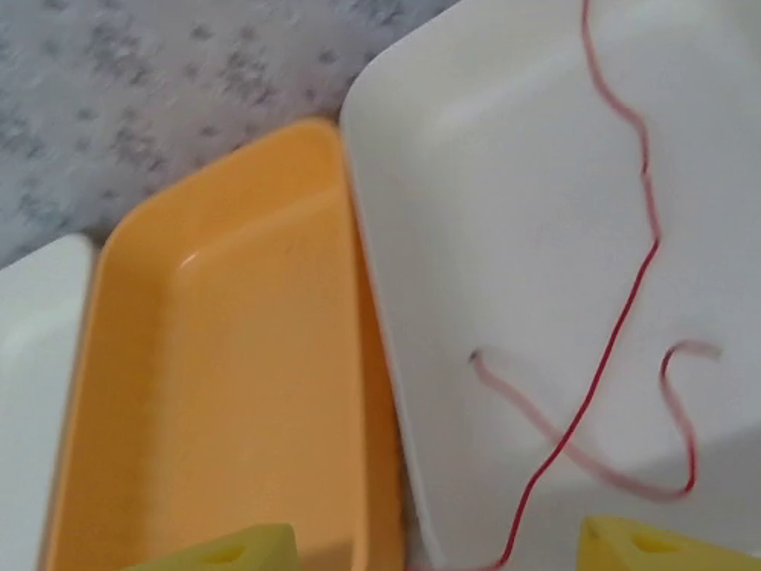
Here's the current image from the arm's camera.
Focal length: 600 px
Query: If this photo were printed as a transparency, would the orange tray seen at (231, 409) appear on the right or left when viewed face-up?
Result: left
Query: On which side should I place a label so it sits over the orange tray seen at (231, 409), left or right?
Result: left
